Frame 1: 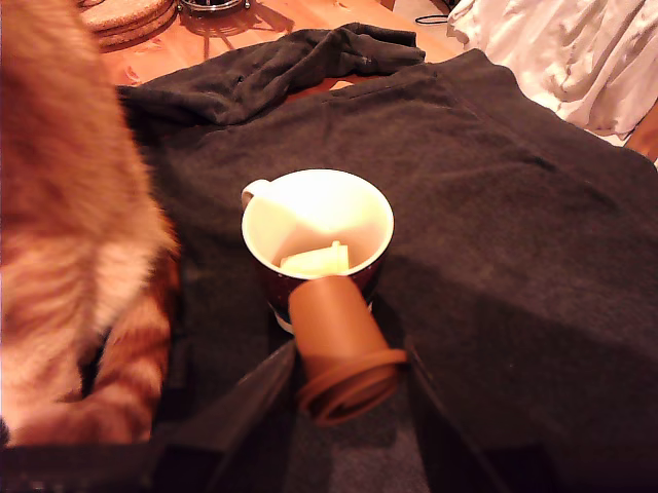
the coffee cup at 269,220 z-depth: 269 mm
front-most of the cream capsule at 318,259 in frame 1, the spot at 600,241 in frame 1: the cream capsule at 318,259 in frame 1
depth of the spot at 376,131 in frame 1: 420 mm
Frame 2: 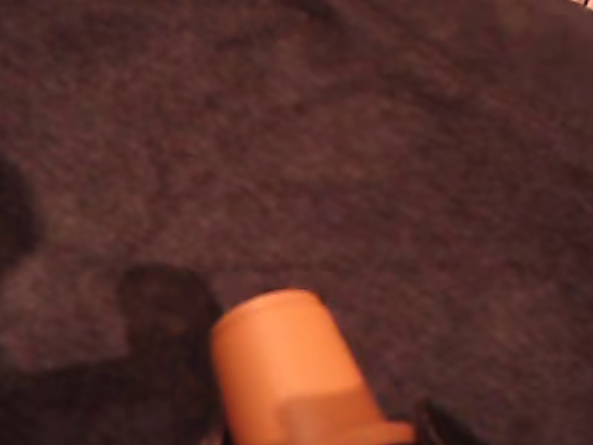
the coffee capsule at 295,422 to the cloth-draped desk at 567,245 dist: 129 mm
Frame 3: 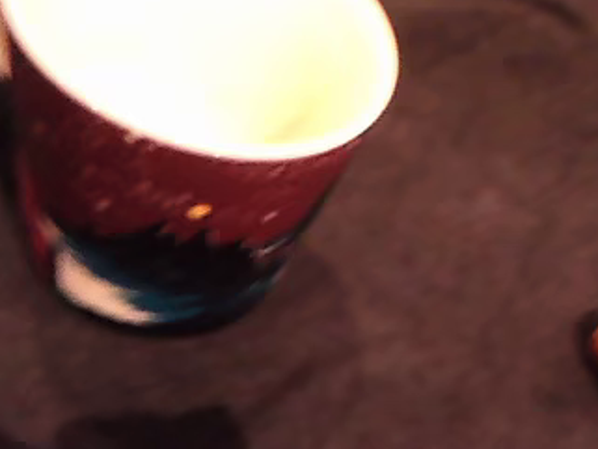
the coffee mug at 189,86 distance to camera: 231 mm
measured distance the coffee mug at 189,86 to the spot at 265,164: 72 mm
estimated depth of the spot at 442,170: 289 mm
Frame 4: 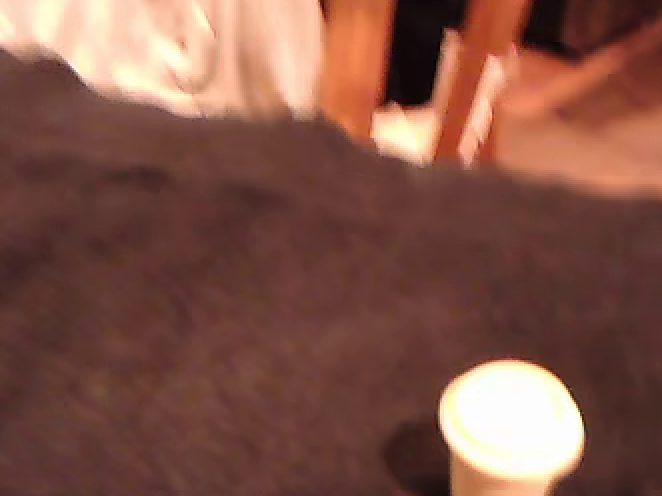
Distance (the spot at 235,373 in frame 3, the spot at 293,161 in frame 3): 74 mm
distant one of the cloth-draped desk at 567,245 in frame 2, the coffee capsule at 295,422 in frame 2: the cloth-draped desk
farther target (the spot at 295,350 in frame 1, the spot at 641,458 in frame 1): the spot at 295,350 in frame 1
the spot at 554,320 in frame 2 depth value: 207 mm
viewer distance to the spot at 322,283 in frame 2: 201 mm
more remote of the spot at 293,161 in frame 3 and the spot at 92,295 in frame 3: the spot at 92,295 in frame 3
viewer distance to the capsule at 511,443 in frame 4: 227 mm
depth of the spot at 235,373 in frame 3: 219 mm
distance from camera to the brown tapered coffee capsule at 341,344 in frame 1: 118 mm
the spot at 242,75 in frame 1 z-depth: 460 mm
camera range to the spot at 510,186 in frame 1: 370 mm
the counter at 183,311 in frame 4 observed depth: 325 mm
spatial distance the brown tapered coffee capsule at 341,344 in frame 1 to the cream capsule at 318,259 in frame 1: 155 mm
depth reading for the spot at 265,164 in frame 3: 166 mm
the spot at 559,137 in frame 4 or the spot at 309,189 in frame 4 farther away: the spot at 559,137 in frame 4
